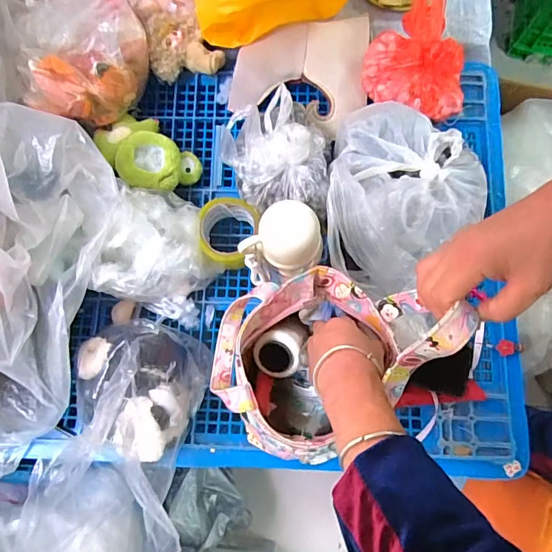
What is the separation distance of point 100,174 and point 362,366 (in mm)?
422

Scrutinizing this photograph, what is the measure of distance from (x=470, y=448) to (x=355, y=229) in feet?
1.138

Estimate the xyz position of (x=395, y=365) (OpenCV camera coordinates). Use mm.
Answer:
(105, 79, 382)

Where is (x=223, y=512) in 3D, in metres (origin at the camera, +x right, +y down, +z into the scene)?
(-0.108, 0.491, 0.900)

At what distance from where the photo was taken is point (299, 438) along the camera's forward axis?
1.420 feet

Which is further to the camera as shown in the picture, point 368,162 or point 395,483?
point 368,162

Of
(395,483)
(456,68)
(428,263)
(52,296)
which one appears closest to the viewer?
(395,483)

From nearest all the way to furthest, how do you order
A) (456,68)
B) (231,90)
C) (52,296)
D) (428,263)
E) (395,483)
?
1. (395,483)
2. (428,263)
3. (52,296)
4. (456,68)
5. (231,90)

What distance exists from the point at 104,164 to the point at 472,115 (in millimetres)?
576

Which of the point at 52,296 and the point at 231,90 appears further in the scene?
the point at 231,90

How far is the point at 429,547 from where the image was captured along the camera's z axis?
26.3 centimetres

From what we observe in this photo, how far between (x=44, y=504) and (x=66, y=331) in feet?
1.051

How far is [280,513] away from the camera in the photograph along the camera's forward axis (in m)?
1.082

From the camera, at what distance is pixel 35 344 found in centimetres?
55.0

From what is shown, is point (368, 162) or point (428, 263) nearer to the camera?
point (428, 263)

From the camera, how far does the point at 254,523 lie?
1064 mm

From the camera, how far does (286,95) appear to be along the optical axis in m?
0.630

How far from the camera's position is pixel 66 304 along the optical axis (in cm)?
54.0

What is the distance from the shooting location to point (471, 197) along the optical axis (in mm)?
563

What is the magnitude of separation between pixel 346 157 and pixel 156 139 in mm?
298

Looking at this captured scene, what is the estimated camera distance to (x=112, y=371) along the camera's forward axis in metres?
0.561

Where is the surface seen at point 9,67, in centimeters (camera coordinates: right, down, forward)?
(-37.7, -29.4, 61.1)

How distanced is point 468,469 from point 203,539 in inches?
21.69
